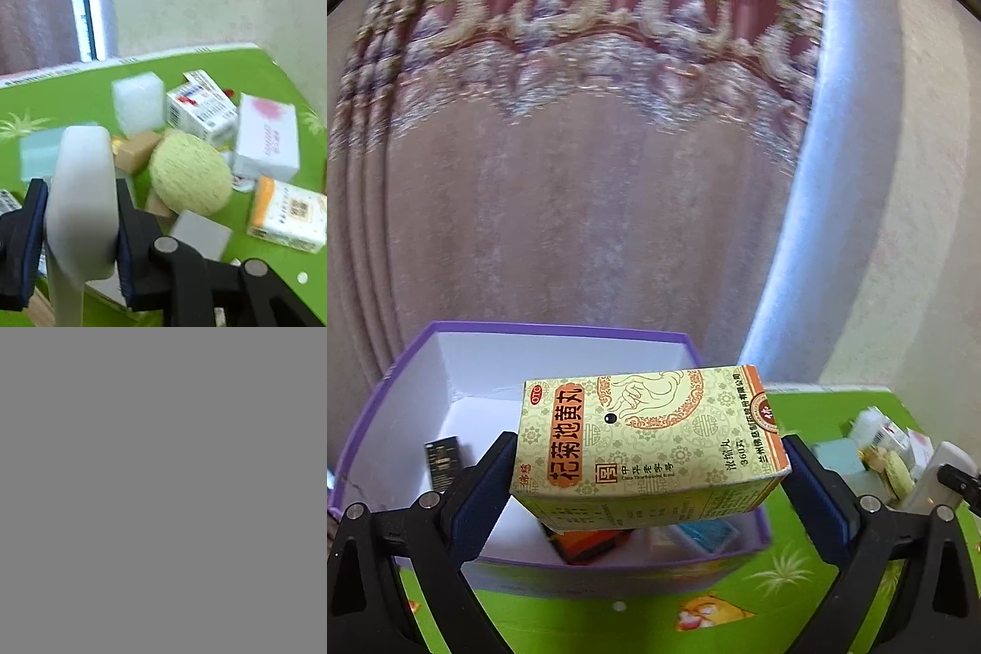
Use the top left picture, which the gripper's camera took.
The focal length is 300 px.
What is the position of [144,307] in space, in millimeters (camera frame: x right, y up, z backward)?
(-3, -39, -75)

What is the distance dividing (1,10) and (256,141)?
52.5 cm

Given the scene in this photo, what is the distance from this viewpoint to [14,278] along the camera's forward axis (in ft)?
0.22

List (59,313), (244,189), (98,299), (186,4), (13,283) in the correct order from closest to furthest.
1. (13,283)
2. (59,313)
3. (98,299)
4. (244,189)
5. (186,4)

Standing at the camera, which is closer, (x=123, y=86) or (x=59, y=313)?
(x=59, y=313)

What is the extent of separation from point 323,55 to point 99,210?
36.9 cm

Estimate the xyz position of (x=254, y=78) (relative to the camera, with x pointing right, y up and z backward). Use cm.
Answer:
(14.1, 11.8, -42.4)

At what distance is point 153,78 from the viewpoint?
1.012ft

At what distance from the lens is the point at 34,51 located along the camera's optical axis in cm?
57.3

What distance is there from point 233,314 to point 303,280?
0.21 m

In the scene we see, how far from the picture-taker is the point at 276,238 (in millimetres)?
253

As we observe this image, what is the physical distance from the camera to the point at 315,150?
34.4cm

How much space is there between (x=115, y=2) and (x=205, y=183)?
11.26 inches

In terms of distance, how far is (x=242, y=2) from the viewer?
43.6 cm

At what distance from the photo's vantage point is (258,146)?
11.20 inches

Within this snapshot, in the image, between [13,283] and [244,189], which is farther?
[244,189]

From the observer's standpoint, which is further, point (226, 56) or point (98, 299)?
point (226, 56)

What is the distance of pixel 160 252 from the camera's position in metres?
0.08

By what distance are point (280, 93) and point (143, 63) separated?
0.20 meters

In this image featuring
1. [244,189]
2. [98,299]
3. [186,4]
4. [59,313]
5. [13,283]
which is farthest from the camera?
[186,4]

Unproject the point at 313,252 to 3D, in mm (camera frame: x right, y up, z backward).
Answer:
(148, -86, -255)

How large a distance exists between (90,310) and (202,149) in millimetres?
168

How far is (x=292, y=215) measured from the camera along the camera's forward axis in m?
0.25
